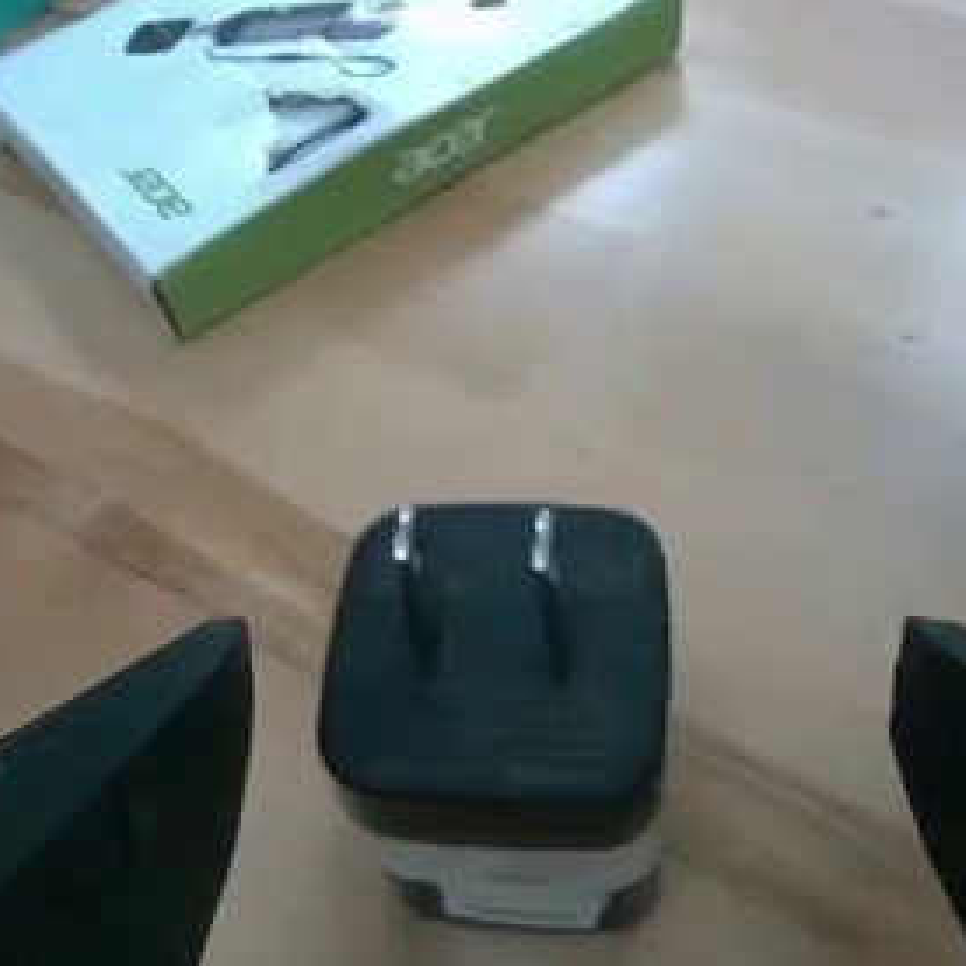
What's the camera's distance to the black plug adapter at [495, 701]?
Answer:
0.101 meters
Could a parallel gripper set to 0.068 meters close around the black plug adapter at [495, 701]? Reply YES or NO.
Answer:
YES
